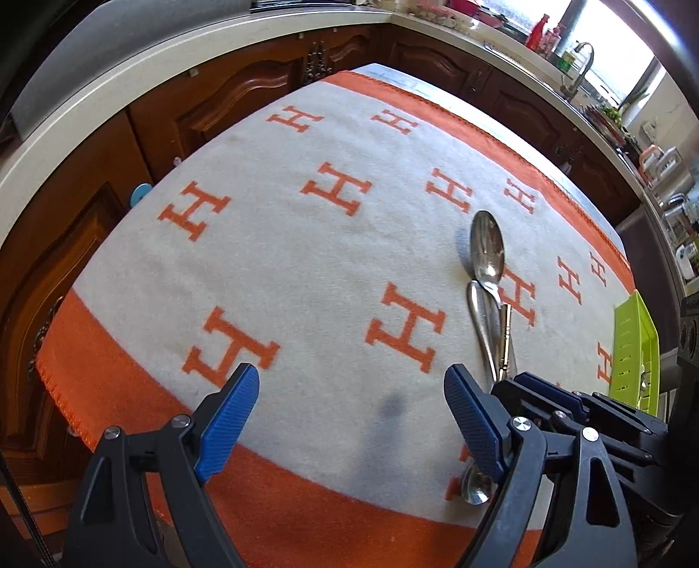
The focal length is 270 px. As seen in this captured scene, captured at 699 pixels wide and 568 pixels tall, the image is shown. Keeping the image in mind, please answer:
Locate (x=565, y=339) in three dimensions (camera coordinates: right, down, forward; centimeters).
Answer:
(20.6, 4.1, 19.2)

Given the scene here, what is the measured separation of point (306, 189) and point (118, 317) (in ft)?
0.54

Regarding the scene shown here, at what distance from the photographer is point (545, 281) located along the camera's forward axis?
213mm

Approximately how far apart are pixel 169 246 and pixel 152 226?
2.9cm

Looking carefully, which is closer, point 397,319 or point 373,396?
point 373,396

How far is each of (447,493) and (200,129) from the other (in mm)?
463

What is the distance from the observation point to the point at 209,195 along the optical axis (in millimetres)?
175

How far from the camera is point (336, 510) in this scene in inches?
4.44

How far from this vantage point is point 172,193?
0.557ft

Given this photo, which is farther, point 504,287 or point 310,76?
point 310,76

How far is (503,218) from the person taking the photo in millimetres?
233

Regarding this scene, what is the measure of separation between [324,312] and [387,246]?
67 mm

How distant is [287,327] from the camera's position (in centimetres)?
15.0

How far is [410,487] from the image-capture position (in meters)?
0.12

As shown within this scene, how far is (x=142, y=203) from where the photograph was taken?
16.1 cm

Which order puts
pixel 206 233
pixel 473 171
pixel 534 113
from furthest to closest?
pixel 534 113 > pixel 473 171 > pixel 206 233

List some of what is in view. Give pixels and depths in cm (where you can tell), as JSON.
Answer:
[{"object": "lime-green perforated tray", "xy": [635, 349]}, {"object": "large spoon", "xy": [487, 244], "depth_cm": 18.5}, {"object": "small spoon bowl", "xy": [473, 485], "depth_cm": 12.1}]

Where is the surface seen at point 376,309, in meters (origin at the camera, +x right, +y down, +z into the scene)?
(0.018, 0.008, 0.165)
